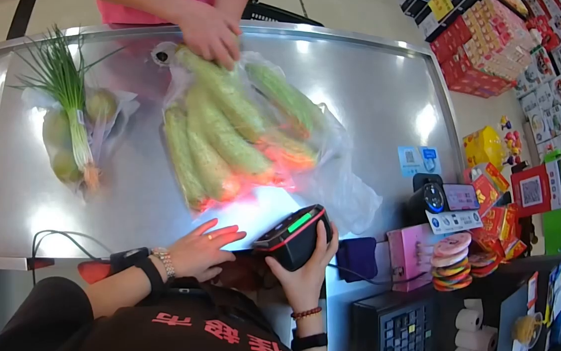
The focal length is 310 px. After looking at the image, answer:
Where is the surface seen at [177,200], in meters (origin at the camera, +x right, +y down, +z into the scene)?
(-0.195, 0.049, 0.561)

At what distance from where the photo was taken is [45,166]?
496 mm

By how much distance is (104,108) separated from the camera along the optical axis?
48.7cm

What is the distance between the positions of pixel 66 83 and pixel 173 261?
0.396 meters

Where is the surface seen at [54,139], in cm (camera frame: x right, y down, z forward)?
(-40.2, -6.7, 44.1)

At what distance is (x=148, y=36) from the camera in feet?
2.005

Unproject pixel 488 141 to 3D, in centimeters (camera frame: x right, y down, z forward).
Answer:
(68.6, -10.4, 82.5)

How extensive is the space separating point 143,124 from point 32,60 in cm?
34.0

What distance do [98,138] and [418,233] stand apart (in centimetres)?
71.7

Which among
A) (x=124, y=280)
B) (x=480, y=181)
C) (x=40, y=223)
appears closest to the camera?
(x=124, y=280)

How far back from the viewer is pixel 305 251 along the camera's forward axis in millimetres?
509

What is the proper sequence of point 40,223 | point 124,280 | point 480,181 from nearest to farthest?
point 124,280 → point 40,223 → point 480,181

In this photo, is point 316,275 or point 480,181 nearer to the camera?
point 316,275

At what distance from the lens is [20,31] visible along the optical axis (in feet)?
4.029

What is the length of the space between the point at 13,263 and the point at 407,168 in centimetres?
94.5

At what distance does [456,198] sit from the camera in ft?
2.294

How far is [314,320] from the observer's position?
0.487 meters

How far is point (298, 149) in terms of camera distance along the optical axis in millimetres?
618

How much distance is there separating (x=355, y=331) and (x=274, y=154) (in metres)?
0.421

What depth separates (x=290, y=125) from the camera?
1.991 ft

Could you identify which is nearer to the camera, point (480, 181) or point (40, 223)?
point (40, 223)

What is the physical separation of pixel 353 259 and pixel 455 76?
2.026m
